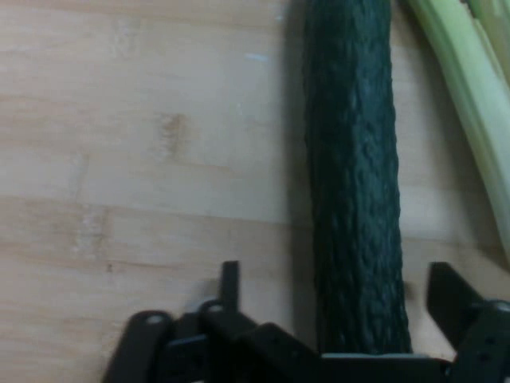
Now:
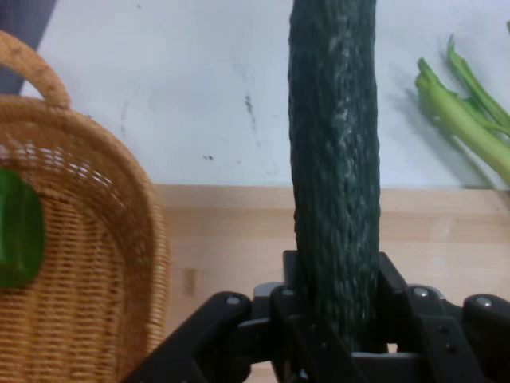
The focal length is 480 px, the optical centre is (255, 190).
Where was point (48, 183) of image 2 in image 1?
out of view
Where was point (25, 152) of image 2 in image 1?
out of view
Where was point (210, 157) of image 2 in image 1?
out of view
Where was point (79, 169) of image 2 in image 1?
out of view
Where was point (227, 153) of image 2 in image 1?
out of view
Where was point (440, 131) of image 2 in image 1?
out of view
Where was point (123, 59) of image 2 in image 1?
out of view
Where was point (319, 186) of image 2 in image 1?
moved
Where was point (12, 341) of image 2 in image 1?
out of view
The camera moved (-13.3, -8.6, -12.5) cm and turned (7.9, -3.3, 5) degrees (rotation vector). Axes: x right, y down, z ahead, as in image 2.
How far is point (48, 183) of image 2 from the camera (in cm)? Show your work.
Match in image 1: out of view, so can't triangulate
Depth by eye: about 38.0 cm
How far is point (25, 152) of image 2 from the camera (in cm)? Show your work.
Match in image 1: out of view, so can't triangulate
Depth by eye: about 37.1 cm
